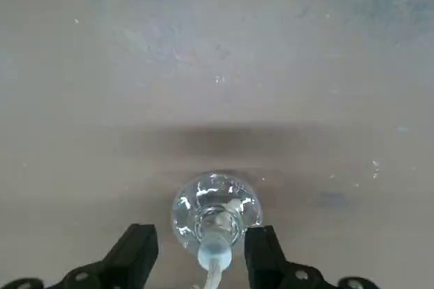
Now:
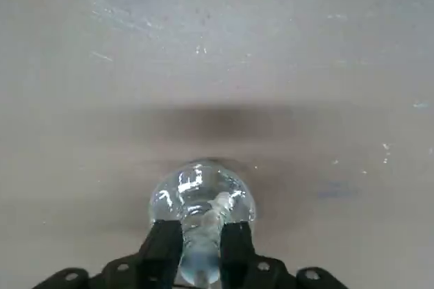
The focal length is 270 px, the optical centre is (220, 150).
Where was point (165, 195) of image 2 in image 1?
[185, 200]
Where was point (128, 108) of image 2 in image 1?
[154, 126]
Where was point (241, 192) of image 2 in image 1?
[251, 200]
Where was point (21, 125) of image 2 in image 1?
[62, 139]
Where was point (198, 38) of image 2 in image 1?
[216, 69]
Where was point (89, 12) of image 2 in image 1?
[126, 46]
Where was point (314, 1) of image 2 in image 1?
[313, 41]
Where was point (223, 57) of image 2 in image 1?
[237, 85]
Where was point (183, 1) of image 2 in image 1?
[205, 39]
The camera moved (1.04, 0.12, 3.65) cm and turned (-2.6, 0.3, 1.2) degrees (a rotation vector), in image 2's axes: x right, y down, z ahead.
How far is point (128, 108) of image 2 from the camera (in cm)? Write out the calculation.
Match in image 1: (154, 126)
Lens distortion: small
Without the rotation = (154, 126) rotated by (2.6, -0.3, -1.2) degrees = (152, 115)
Shift in x = 152 - 128 = 24 px
Pixels from centre = 152 - 220 = -68 px
Depth = (focal length * move right - pixels from centre * move ahead) / shift = (270 * 1.04 - (-68) * 3.65) / 24 = (280.8 - (-248.2)) / 24 = 529 / 24 = 22.0 cm
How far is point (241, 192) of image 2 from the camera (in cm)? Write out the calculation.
Match in image 1: (251, 200)
Lens distortion: small
Without the rotation = (251, 200) rotated by (2.6, -0.3, -1.2) degrees = (250, 187)
Shift in x = 250 - 241 = 9 px, too small to triangulate
Depth ≈ 22.7 cm
